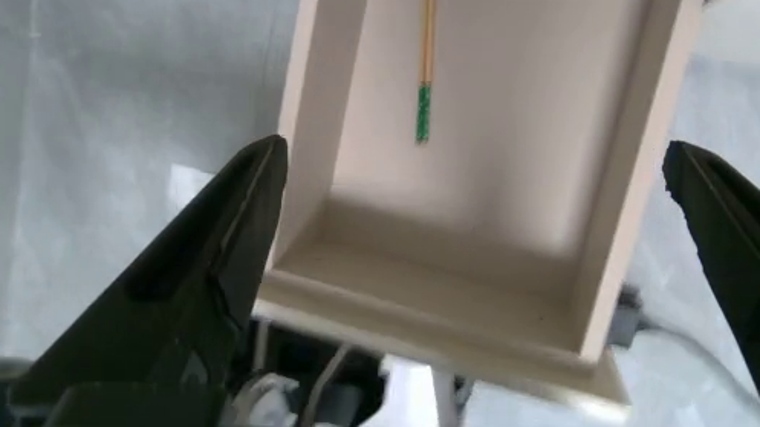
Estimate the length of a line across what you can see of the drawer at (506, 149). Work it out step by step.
Physical size: about 35.1 cm
Opposite edges: (282, 106), (651, 177)
Size in pixels = sqrt((651 - 282)^2 + (177 - 106)^2) = 376 px
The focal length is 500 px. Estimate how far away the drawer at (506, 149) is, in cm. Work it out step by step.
Distance from the camera = focal length * physical size / size in pixels = 500 * 35.1 / 376 = 46.7 cm
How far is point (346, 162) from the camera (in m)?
0.63
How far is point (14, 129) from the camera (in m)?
1.12
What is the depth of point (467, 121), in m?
0.61
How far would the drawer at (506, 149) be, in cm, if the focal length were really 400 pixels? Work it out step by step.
Distance from the camera = focal length * physical size / size in pixels = 400 * 35.1 / 376 = 37.3 cm
